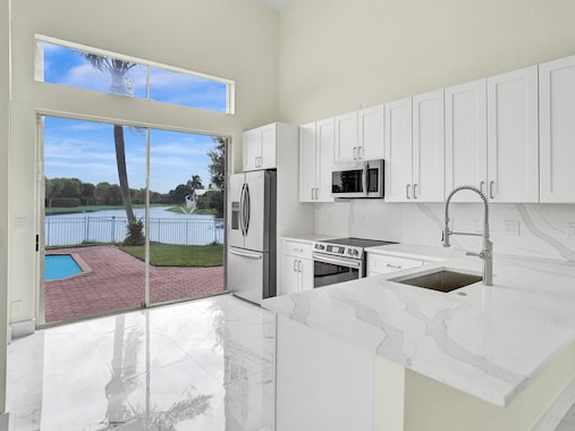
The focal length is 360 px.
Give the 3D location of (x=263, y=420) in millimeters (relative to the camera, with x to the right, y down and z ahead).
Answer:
(-140, 1243, 2225)

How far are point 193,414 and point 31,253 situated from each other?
8.63 feet

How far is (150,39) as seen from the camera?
4376mm

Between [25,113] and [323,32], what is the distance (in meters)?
3.58

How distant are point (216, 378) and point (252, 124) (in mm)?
3583

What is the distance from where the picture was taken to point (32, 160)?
12.3 ft

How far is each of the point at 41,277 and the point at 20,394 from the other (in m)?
1.66

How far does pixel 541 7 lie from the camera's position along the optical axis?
2.74 m

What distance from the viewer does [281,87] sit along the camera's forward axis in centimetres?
549

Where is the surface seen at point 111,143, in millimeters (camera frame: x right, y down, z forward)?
(-2025, -838, 4252)

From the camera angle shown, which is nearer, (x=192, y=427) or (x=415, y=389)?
(x=415, y=389)

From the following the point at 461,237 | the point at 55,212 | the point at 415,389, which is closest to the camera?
the point at 415,389

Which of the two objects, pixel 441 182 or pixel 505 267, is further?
pixel 441 182

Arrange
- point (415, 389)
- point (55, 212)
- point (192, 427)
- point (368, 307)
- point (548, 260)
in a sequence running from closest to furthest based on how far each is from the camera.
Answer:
point (415, 389)
point (368, 307)
point (192, 427)
point (548, 260)
point (55, 212)

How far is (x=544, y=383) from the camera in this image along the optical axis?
196 centimetres

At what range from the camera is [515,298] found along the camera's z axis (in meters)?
1.55

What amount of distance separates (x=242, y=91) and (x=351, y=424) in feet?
15.5

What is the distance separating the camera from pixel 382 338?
112 centimetres

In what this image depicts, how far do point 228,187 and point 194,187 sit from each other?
48cm

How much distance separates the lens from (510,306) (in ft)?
4.70

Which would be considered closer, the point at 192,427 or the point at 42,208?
the point at 192,427

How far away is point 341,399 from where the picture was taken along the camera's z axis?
4.10 ft

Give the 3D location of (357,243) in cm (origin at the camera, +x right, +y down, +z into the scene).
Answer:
(76, 30, 384)
